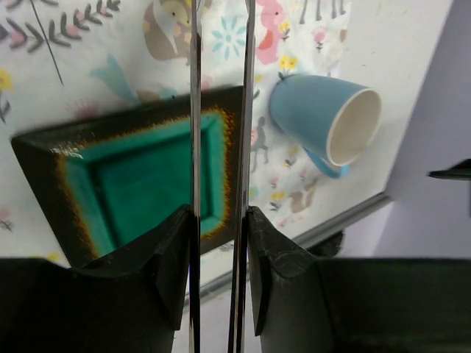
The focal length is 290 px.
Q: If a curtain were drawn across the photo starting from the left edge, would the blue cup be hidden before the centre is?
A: No.
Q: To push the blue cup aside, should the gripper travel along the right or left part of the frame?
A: Right.
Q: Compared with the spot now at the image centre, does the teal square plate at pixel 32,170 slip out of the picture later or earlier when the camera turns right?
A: Earlier.
